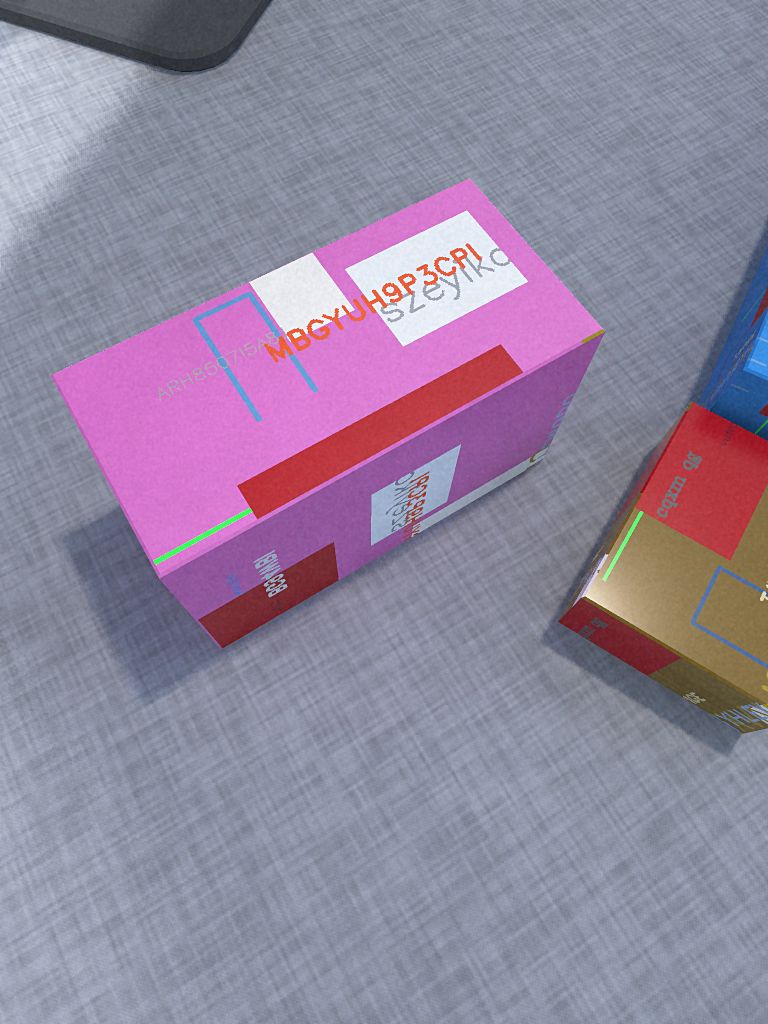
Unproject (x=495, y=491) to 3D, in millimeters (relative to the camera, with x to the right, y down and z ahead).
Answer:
(41, -8, 271)

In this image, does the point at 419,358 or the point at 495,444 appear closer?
the point at 419,358

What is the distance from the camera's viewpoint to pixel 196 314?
0.660 feet

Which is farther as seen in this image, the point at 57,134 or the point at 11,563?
the point at 57,134

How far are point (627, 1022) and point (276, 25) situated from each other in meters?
0.434

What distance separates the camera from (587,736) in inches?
9.39

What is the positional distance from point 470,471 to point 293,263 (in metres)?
0.084

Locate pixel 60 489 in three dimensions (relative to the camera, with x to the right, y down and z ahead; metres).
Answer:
(-0.117, -0.008, 0.268)

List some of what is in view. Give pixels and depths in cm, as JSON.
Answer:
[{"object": "box", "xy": [333, 406], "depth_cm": 19.1}]

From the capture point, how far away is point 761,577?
227 millimetres

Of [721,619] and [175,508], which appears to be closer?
[175,508]

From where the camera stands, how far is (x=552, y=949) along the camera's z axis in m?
0.215

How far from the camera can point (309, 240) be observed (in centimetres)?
31.4

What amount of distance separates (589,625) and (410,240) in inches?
5.18

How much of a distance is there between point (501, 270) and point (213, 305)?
0.081m

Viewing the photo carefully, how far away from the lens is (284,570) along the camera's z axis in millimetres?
217

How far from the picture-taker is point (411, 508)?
9.27 inches

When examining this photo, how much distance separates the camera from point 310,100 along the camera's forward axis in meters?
0.346
